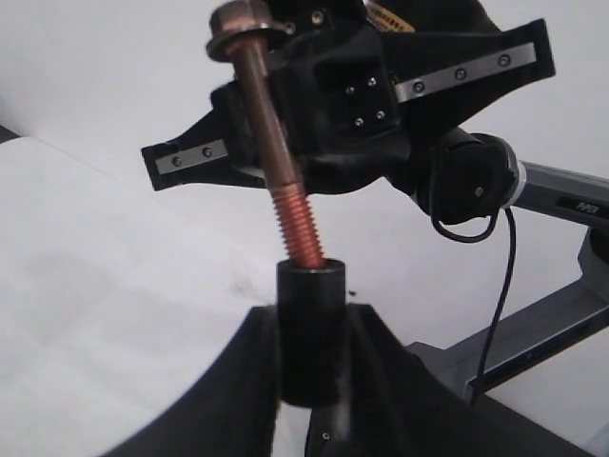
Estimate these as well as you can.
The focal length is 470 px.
Which of these two is further from the camera: the point at (105, 118), the point at (194, 321)?
a. the point at (194, 321) b. the point at (105, 118)
b. the point at (105, 118)
Which of these two is further from the camera: the point at (118, 276), the point at (67, 107)?
a. the point at (67, 107) b. the point at (118, 276)
a. the point at (67, 107)
Which of these two is further from the camera: the point at (333, 358), the point at (241, 213)?
a. the point at (241, 213) b. the point at (333, 358)
a. the point at (241, 213)
I need the actual distance from the point at (241, 213) to the point at (105, 118), not the on-screen one.
a. 55 cm b. 25 cm
b. 25 cm
How much distance separates the camera from the point at (536, 424)?
a. 43 cm b. 138 cm c. 77 cm
c. 77 cm
